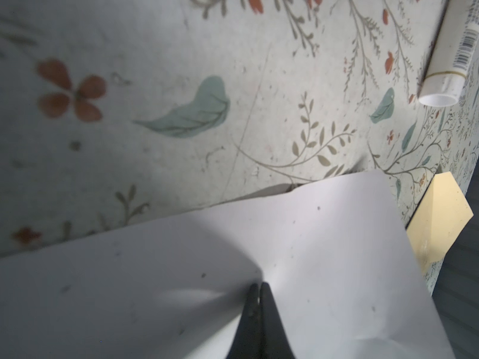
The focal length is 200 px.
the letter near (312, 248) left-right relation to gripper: right
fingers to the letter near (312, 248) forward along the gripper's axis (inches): 0.9
